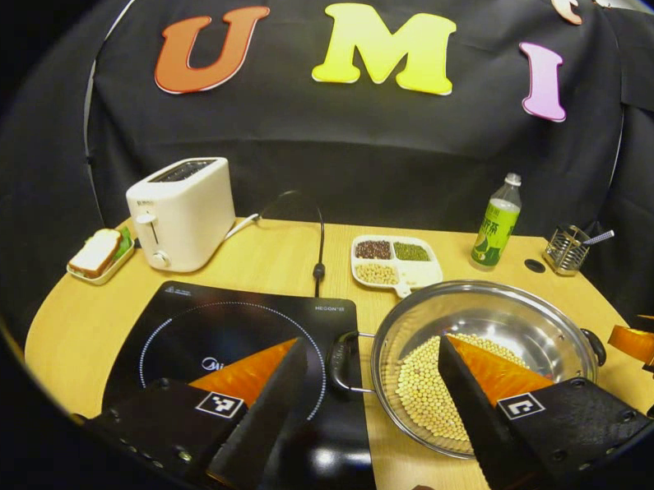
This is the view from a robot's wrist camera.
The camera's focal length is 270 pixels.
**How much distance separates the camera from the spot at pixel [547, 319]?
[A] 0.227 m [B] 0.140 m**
[A]

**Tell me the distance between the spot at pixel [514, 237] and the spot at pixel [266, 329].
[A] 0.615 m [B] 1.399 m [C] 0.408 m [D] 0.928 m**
[A]

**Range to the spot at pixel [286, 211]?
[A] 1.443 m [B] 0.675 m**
[B]

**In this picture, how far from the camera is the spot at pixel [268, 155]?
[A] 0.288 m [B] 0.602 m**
[B]

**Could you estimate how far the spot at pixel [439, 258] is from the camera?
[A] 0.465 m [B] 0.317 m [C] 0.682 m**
[A]

